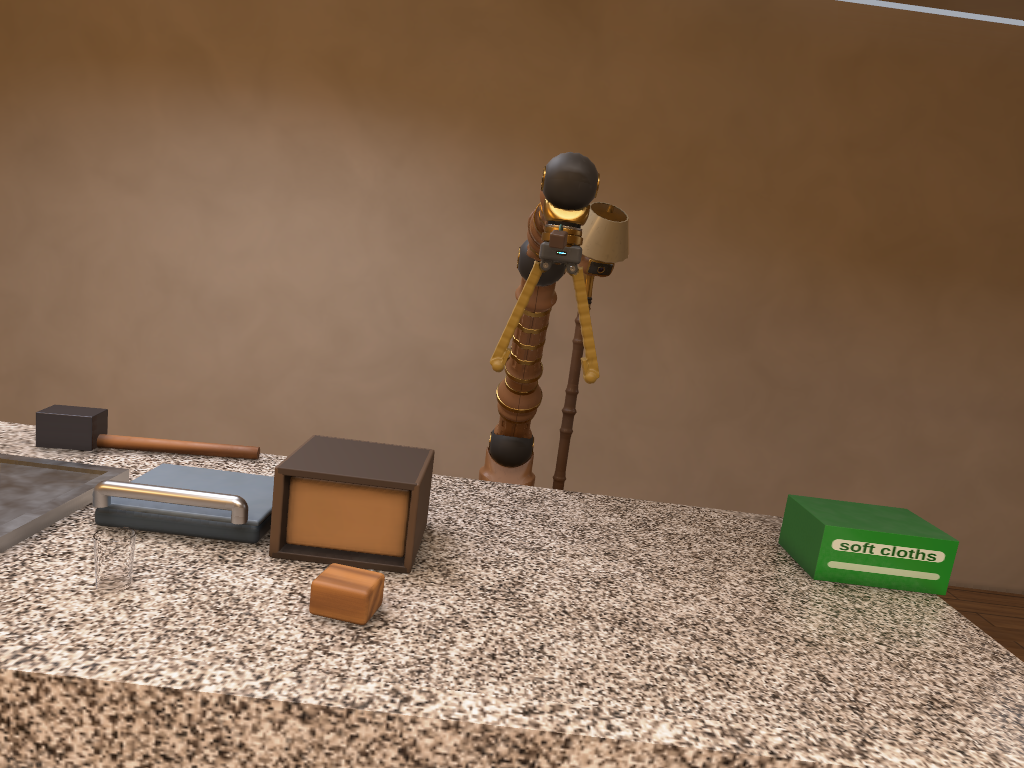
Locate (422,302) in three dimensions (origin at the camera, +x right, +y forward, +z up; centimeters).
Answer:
(-48.3, 359.7, 44.0)

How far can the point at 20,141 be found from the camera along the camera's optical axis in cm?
345.7

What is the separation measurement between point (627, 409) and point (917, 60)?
7.546ft

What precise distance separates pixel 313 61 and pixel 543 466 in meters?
2.44

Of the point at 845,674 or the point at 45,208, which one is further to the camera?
the point at 45,208

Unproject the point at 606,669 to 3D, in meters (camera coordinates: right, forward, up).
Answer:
(0.147, 1.036, -0.444)

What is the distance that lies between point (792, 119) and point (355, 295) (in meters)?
2.46

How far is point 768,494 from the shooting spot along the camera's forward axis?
378.1cm

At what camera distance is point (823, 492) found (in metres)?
3.78

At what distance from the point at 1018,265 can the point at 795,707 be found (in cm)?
360.2

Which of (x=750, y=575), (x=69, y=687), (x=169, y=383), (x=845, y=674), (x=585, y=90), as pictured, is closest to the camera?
(x=69, y=687)

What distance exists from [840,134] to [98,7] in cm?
382.4

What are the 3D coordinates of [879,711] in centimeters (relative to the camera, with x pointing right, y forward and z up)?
(56.2, 101.8, -50.1)

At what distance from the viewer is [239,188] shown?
3.50 m

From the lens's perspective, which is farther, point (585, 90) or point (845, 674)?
point (585, 90)

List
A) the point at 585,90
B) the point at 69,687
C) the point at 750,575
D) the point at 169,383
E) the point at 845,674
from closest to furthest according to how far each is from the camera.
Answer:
the point at 69,687
the point at 845,674
the point at 750,575
the point at 585,90
the point at 169,383

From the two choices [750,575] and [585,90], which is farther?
[585,90]

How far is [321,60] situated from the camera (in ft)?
11.11

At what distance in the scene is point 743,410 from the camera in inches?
145.55

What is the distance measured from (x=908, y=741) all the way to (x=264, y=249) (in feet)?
11.27

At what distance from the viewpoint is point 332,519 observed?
1262 millimetres

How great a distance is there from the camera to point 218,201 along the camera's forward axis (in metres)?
3.51

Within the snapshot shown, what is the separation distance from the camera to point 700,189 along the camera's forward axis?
349.2 centimetres
